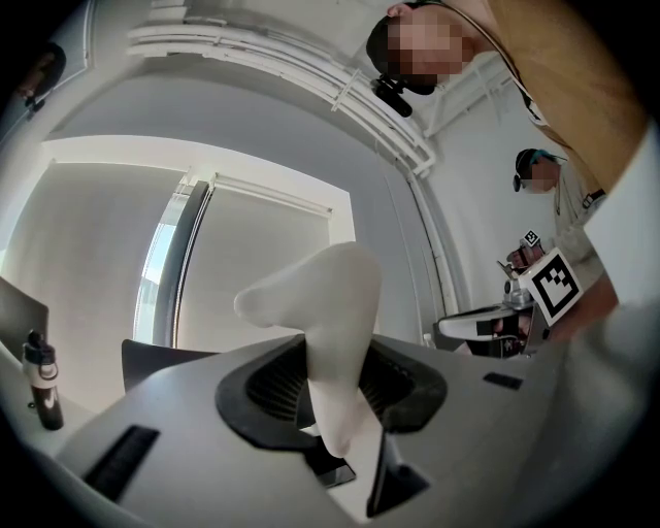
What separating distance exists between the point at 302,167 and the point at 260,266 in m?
0.56

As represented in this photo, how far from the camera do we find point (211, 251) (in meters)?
0.57

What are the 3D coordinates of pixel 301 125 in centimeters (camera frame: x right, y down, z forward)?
(-21.3, -103.9, 93.7)

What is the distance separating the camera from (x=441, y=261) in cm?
133.4

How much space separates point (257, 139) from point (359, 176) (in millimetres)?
739

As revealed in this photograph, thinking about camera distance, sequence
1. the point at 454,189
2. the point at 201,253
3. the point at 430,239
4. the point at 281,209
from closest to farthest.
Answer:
the point at 201,253, the point at 281,209, the point at 430,239, the point at 454,189

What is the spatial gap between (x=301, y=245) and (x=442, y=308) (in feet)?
4.33

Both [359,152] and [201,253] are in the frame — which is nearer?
[201,253]

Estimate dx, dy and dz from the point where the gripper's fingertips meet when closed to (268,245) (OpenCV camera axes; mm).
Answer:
(-303, -137, 609)

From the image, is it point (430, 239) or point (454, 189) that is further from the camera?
point (454, 189)

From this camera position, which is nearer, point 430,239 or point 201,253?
point 201,253

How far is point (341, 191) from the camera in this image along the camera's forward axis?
87.7cm

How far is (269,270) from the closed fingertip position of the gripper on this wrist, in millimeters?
641

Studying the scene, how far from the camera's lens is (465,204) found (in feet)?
4.97

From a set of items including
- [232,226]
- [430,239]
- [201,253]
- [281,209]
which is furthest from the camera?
[430,239]

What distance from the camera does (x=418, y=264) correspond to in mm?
1143

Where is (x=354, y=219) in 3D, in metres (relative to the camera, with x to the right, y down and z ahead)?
(0.131, -0.239, 0.819)

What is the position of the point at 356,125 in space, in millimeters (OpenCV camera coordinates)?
(311, -1635, 1477)

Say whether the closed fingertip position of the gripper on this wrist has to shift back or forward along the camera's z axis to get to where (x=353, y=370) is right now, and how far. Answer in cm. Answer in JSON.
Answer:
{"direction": "back", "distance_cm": 2.5}

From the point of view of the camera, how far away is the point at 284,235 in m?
0.78

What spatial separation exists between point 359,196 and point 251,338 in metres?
0.97

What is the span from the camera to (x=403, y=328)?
0.80 metres

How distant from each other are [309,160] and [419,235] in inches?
45.67

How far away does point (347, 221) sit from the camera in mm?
851

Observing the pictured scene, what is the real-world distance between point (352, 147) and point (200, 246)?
55.56 inches

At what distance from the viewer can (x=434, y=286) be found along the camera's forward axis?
1208 mm

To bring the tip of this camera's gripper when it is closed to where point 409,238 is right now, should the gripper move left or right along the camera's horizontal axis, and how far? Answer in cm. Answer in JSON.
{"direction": "right", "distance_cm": 65.3}
